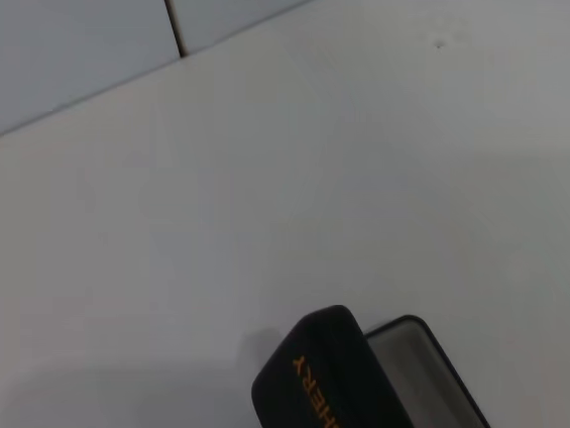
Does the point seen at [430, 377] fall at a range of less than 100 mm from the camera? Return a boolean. False
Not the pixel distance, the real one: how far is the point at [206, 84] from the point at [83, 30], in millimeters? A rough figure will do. 72
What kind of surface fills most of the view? A plain, smooth, pale grey or off-white surface.
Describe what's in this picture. A mostly bare, pale surface with a dark line and a lighter bluish panel area at the upper left, plus a black part with orange lettering and a grey, black-edged piece beside it at the bottom.
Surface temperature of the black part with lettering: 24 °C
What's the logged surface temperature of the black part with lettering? It's logged at 24 °C.
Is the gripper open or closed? Can't tell from this view
